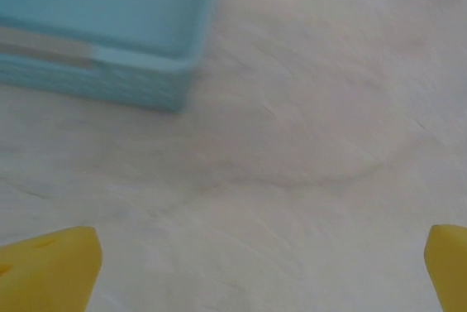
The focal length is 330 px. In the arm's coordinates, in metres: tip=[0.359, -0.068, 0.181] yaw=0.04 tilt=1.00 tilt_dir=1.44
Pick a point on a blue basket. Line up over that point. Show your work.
Blue basket: pixel (92, 79)
Going straight down, the gripper lands at: (203, 282)
Offset right in the image ≈ -0.095 m
Offset up in the image ≈ 0.129 m
Image right, in the arm's axes = (cos(yaw), sin(yaw)) = (cos(0.04), sin(0.04)) = (0.999, 0.040)
Image up, in the arm's axes = (-sin(yaw), cos(yaw)) = (-0.040, 0.999)
Move = offset right × image right + offset up × image up = -0.095 × (0.999, 0.040) + 0.129 × (-0.040, 0.999) = (-0.100, 0.125) m
Target = tip + move = (0.359, -0.068) + (-0.100, 0.125) = (0.259, 0.057) m
Distance to move = √((-0.100)² + 0.125²) = 0.160 m
Lined up before moving (within 0.02 m)? 0.160 ≥ 0.02, so no
